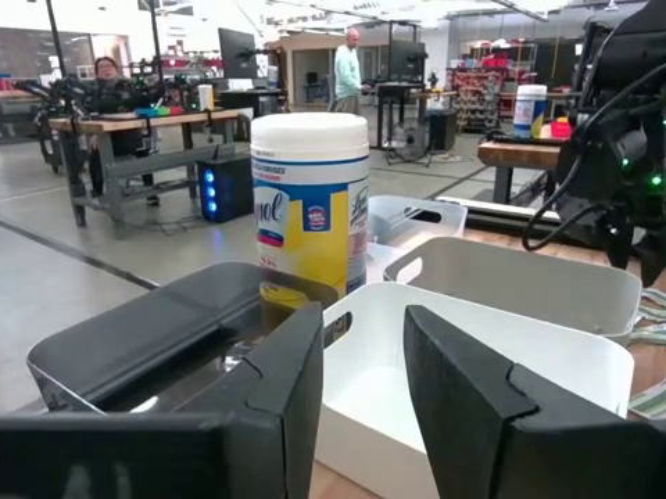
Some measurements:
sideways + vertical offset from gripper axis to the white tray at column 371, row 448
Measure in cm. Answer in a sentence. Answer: To line the gripper up with the white tray at column 371, row 448 in its own frame, it should move 1.4 cm right and 14.2 cm down.
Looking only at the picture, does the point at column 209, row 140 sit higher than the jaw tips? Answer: Yes.
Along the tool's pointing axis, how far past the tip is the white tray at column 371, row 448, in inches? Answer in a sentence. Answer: Along the tool axis, the white tray at column 371, row 448 sits beyond the tool tip by 4.4 in.
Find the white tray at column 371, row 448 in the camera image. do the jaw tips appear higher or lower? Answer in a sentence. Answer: The jaw tips are higher in the camera image.
